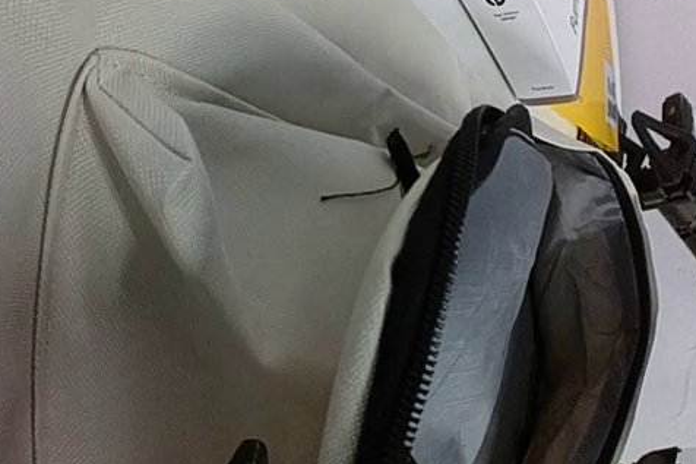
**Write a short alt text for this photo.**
A close view of a pale fabric bag with a black zipper open, showing a grey lining.

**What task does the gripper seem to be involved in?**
Handling an open zippered bag

**In gripper-forward terms, how far away is the bag at (167,229) from the tips in cm? Reply in plain English.**
The remaining forward travel before the fingers are even with the bag at (167,229) is 2.6 cm.

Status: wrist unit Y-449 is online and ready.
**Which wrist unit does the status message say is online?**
The wrist unit that is online is Y-449.

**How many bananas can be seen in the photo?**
None

**Which horizontal and vertical shift centers the end effector on the bag at (167,229) in cm? Reply in plain English.**
The alignment correction needed for the bag at (167,229) in the tool frame is 3.4 cm to the left and 3.9 cm up.

